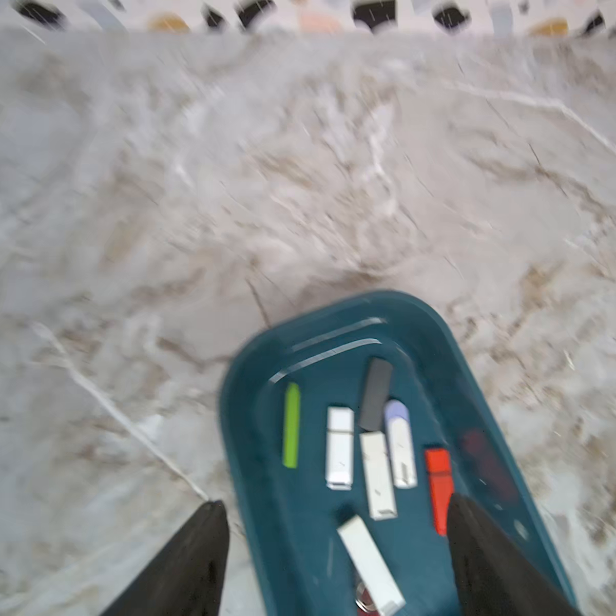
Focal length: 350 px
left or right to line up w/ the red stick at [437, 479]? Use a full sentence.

The lateral correction needed for the red stick at [437, 479] is to the right.

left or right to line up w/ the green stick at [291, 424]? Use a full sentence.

The lateral correction needed for the green stick at [291, 424] is to the left.

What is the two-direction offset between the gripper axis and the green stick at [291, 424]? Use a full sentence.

To center the green stick at [291, 424] on the tool axis, the gripper moves 1.5 inches to the left and 3.9 inches down.

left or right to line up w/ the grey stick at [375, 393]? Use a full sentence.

The lateral correction needed for the grey stick at [375, 393] is to the right.

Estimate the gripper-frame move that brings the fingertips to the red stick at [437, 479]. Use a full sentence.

In the end effector's own frame, reaching the red stick at [437, 479] takes a move of 2.9 inches to the right, 5.2 inches down and 4.6 inches forward.

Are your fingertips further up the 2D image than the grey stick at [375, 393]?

No.

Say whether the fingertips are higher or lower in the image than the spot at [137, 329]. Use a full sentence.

The fingertips are lower in the image.

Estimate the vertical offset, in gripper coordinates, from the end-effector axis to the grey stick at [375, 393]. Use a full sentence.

For the arm to point straight at the grey stick at [375, 393], its up/down shift in the gripper's frame is 3.5 inches down.

